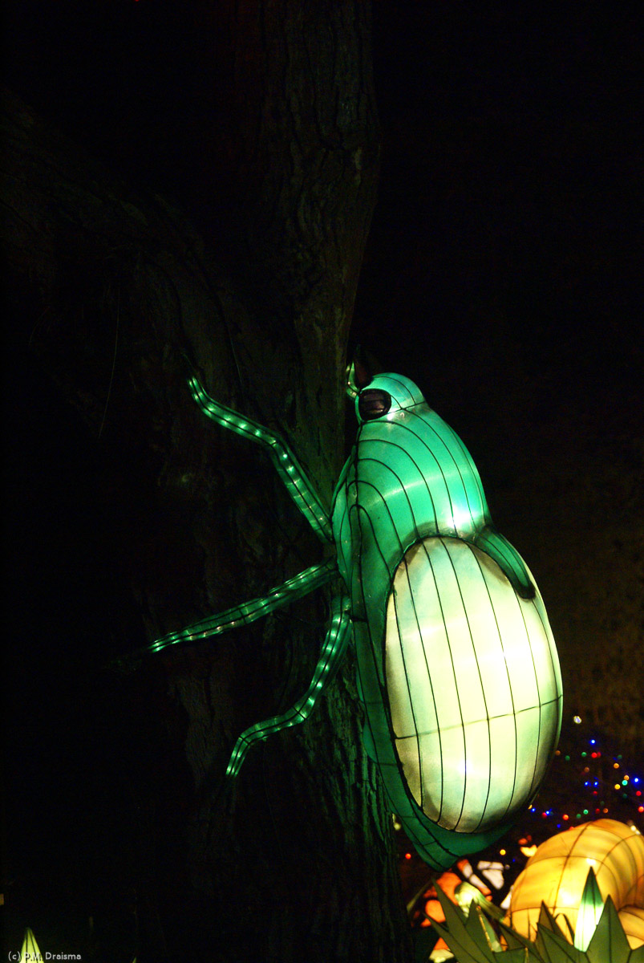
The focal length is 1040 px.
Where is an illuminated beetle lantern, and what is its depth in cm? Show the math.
Pixel: (419, 622)
Opposite edges: (350, 375), (492, 838)
Size in pixels = √((492 − 350)² + (838 − 375)²) = 484 px
Actual size ≈ 145.0 cm
Depth = focal length × actual size ÷ size in pixels = 1040 × 145.0 ÷ 484 = 311.6 cm
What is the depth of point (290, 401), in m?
3.639
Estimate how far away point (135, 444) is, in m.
3.418
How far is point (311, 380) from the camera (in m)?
3.731
